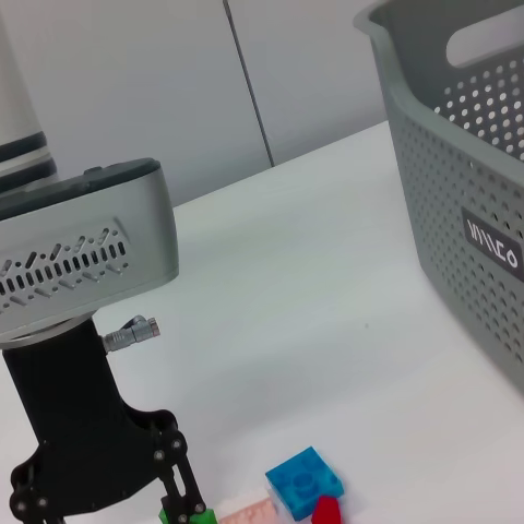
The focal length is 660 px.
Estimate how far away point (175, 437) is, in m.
0.309
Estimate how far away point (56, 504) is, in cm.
29.6
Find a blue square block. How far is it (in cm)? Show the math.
Position in the image: (304, 477)
Edges: (280, 498), (329, 468)
Span in pixels = sqrt((329 - 280)**2 + (498 - 468)**2) = 57 px
Physical span ~ 3.2 cm
Depth = focal length * physical span / span in pixels = 660 * 3.2 / 57 = 37.1 cm
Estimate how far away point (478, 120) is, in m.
0.490
